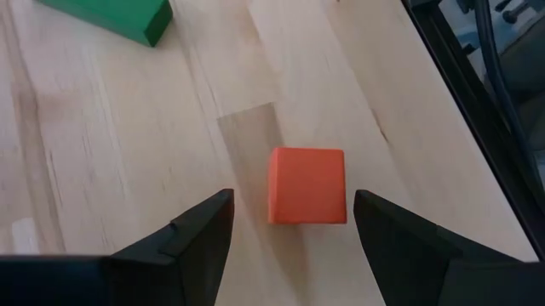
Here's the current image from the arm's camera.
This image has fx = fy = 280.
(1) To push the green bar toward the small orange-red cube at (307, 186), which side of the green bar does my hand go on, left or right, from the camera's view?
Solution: Left.
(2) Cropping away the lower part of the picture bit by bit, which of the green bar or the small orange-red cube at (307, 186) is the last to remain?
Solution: The green bar.
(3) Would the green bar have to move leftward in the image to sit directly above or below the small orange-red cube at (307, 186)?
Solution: No.
